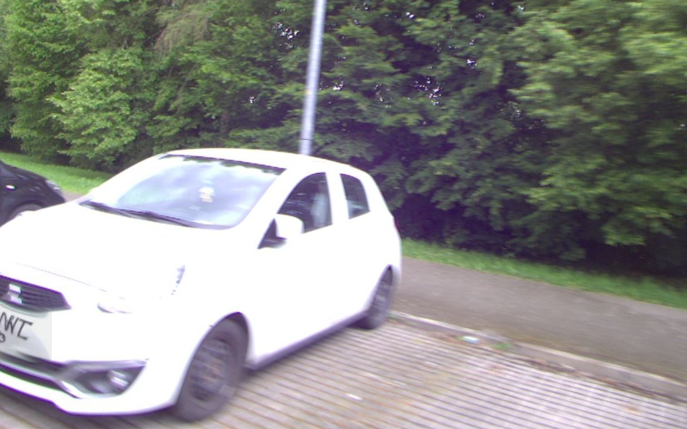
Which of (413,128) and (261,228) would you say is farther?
(413,128)

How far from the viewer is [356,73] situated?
12140 mm

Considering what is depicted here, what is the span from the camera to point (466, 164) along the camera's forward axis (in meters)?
11.9

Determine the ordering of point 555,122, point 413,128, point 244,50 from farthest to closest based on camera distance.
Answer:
1. point 244,50
2. point 413,128
3. point 555,122

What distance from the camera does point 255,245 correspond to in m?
3.55

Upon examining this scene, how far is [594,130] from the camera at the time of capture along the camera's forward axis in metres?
8.64

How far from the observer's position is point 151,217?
3.77 meters

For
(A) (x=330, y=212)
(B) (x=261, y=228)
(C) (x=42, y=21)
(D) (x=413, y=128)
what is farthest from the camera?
(C) (x=42, y=21)

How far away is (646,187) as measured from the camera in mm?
8508

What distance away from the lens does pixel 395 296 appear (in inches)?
239

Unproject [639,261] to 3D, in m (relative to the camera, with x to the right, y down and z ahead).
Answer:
(6.28, 0.94, 13.00)

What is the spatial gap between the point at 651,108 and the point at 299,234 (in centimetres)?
643

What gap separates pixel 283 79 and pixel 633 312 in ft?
33.3

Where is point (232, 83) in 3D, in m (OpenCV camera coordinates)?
(-2.75, -3.12, 14.69)

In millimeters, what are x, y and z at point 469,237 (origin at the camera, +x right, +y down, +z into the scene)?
(2630, 467, 12669)

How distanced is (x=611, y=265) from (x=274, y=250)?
11345 millimetres

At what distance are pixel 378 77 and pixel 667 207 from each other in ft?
18.2

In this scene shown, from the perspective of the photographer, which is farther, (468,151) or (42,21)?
(42,21)

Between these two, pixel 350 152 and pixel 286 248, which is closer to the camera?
pixel 286 248

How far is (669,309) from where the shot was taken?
7.57 meters

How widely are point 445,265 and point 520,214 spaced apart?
125 inches

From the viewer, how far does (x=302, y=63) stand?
13611 millimetres

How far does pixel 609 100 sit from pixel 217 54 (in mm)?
10968
